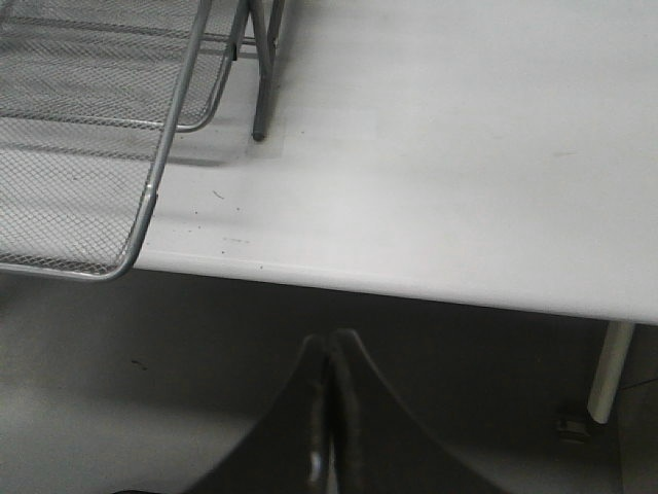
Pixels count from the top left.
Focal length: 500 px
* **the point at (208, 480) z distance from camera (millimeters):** 63
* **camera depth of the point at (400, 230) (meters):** 0.38
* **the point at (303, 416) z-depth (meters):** 0.08
